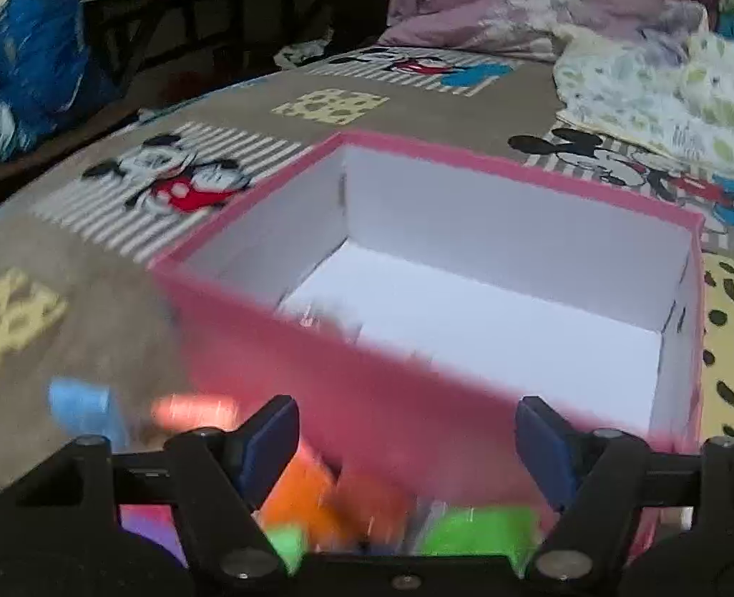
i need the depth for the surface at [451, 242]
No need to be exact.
41 centimetres

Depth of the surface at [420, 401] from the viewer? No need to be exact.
22 centimetres

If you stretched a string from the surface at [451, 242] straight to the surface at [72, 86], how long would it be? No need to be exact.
111 centimetres

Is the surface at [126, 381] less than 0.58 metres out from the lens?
Yes

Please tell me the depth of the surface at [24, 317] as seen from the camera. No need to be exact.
40 centimetres

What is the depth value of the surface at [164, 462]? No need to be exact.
8 centimetres

